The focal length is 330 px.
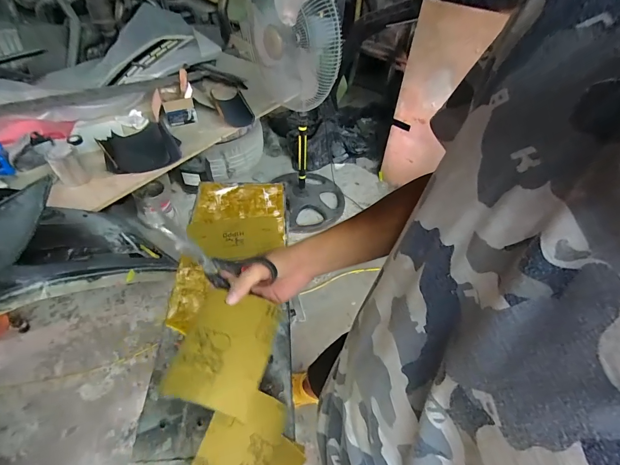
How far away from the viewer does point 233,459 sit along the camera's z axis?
40.5 centimetres

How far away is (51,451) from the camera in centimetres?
108.5

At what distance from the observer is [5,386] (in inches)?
47.33

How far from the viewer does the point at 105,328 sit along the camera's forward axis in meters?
1.368

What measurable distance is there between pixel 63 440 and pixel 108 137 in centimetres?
114.7

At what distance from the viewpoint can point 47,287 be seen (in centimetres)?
74.9

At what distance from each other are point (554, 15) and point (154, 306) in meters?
1.526

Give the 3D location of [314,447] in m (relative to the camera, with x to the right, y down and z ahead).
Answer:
(0.017, 0.730, 1.129)

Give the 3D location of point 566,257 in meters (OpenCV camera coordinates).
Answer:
(0.120, 0.012, 0.156)

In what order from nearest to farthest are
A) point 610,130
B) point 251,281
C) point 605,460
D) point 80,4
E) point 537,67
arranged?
point 605,460, point 610,130, point 537,67, point 251,281, point 80,4

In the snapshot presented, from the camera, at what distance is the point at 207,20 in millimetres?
2348

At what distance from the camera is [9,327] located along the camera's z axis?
1270 mm

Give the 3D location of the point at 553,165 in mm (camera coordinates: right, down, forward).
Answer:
(127, -35, 174)

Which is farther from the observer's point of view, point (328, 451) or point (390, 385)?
point (328, 451)

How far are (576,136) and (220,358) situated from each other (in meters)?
0.362

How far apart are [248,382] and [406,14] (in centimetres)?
179.0

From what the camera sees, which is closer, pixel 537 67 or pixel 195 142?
pixel 537 67

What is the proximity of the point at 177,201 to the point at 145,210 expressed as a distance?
0.174 m

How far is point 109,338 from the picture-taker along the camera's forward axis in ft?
4.495

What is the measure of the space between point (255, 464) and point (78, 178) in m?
1.272

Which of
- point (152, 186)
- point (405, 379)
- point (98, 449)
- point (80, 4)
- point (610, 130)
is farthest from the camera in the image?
point (80, 4)

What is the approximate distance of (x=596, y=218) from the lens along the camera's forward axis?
14.9cm
